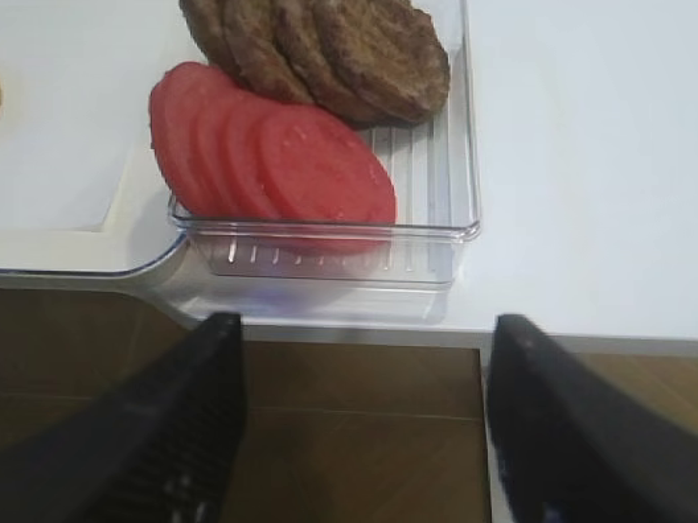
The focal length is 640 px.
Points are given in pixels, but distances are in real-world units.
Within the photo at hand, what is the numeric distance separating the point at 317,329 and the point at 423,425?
870mm

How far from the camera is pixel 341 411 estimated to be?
1.141m

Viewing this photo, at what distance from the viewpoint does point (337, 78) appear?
12.69 inches

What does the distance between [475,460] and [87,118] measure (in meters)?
0.899

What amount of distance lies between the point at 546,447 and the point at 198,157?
0.221 meters

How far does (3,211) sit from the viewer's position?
336mm

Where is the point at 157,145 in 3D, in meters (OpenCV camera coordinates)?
(-0.080, -0.049, 0.272)

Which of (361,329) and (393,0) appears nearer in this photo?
(361,329)

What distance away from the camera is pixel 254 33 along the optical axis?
310 millimetres

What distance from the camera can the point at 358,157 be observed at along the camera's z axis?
324 mm

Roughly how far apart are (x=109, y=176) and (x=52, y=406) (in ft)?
3.033

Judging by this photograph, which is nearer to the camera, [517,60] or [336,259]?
[336,259]

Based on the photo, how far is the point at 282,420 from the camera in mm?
1137

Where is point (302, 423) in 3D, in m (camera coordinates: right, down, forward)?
(-0.080, 0.278, 1.133)

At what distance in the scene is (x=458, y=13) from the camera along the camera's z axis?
371mm

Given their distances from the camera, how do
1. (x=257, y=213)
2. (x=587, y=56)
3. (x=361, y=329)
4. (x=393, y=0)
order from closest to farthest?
1. (x=257, y=213)
2. (x=361, y=329)
3. (x=393, y=0)
4. (x=587, y=56)

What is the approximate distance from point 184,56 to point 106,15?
0.071 m

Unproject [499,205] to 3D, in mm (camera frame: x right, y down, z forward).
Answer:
(78, -29, 332)

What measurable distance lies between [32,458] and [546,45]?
0.397 m

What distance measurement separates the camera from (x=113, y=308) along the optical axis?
4.072ft

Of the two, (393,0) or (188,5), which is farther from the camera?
(393,0)

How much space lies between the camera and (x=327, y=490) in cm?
107.2

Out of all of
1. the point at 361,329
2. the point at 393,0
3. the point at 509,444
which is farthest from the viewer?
the point at 393,0
